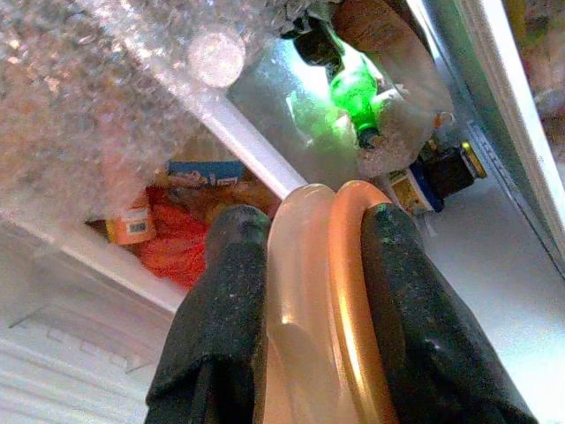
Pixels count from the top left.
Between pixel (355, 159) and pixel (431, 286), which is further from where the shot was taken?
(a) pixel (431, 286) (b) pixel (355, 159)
b
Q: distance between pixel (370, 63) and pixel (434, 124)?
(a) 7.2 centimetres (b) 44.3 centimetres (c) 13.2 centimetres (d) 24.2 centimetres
c
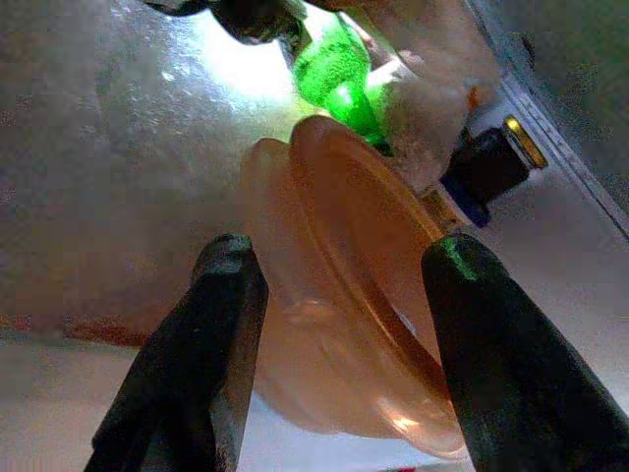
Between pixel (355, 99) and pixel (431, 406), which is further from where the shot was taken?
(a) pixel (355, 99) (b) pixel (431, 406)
a
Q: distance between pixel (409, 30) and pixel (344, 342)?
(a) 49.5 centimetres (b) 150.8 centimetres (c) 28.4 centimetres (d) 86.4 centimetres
c
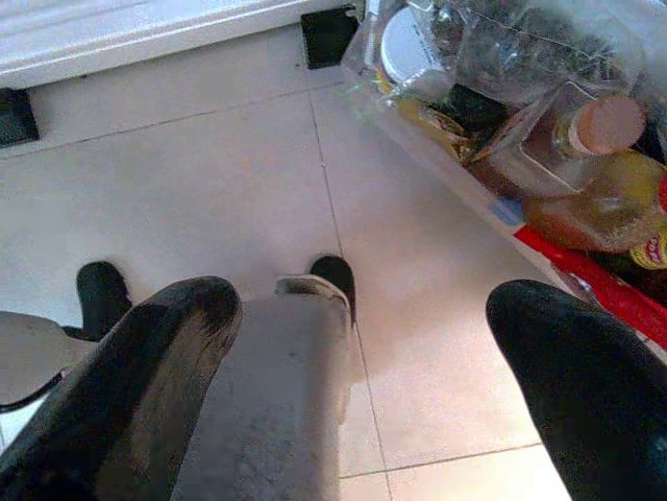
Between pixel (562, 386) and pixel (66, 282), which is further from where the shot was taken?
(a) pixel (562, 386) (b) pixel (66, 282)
b
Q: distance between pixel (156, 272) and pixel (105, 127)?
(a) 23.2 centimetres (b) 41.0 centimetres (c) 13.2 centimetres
a
